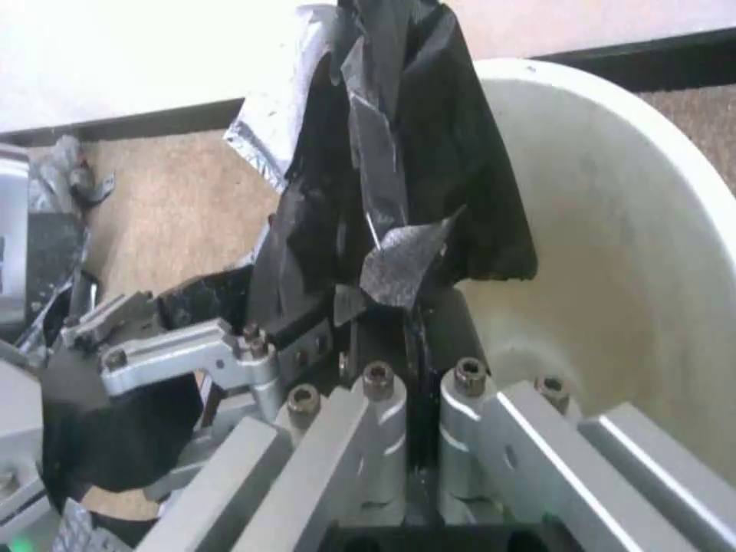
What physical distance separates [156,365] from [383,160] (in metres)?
0.111

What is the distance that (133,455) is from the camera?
6.11 inches

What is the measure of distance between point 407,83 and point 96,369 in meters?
0.160

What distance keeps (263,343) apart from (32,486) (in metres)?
0.091

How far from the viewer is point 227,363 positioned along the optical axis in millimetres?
158

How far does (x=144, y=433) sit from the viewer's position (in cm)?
15.6

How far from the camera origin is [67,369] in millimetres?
162

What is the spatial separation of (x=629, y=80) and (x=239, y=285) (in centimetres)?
53.8

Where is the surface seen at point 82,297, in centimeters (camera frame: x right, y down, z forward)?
(-56.0, 3.4, 71.6)

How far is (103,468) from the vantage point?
154 millimetres

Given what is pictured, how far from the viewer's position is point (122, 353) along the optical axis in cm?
15.4

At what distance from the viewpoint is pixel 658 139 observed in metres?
0.176

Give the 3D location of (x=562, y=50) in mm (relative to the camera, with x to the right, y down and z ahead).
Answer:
(258, -225, 494)

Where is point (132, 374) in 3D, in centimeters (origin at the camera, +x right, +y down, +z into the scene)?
(-9.7, 3.0, 15.0)

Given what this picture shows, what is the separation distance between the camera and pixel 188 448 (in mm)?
170

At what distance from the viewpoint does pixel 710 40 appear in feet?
1.427

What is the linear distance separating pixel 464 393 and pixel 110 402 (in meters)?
0.140

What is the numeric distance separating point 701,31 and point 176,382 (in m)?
0.598
